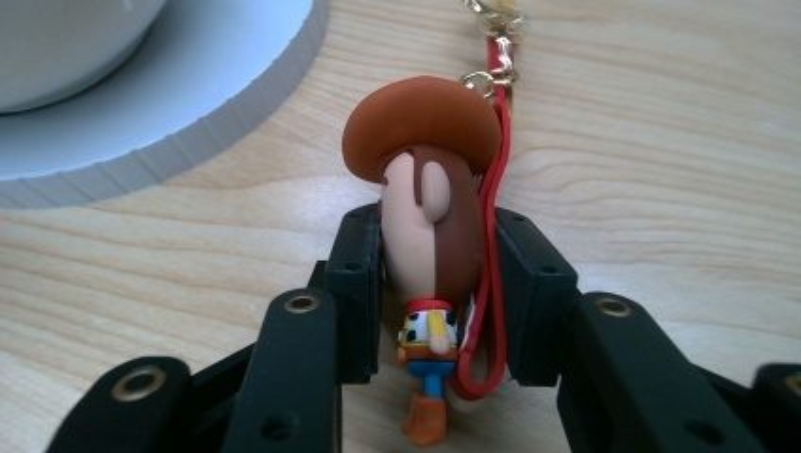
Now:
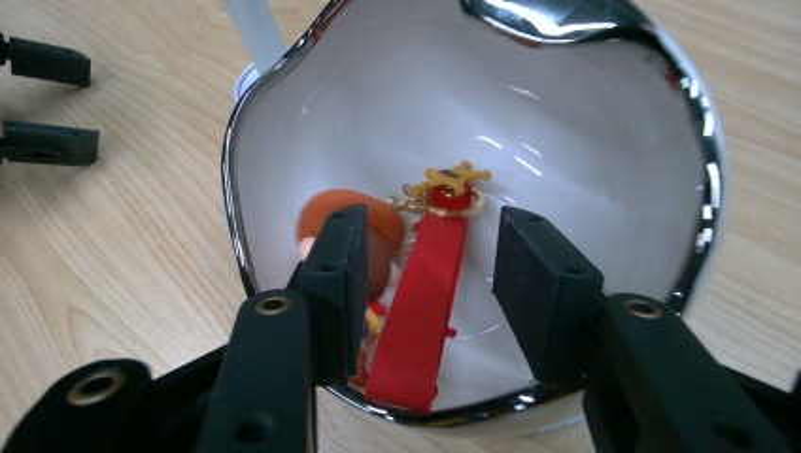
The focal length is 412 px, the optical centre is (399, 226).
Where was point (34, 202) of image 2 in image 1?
out of view
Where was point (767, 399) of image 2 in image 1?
on the gripper
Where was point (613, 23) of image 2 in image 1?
out of view
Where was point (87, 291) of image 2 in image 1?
out of view
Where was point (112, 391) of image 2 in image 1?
on the gripper
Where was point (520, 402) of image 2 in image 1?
moved
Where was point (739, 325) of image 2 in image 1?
[384, 31]
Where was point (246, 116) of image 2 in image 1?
out of view
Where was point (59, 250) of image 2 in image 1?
out of view
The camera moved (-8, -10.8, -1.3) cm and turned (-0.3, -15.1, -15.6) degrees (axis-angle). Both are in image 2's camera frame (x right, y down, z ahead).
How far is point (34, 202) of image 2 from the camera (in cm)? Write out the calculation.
Match in image 1: out of view, so can't triangulate
Estimated depth ~ 24.0 cm
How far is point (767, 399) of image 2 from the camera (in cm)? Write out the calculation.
Match in image 1: it moves with the camera, so can't triangulate
Estimated depth ~ 6.0 cm
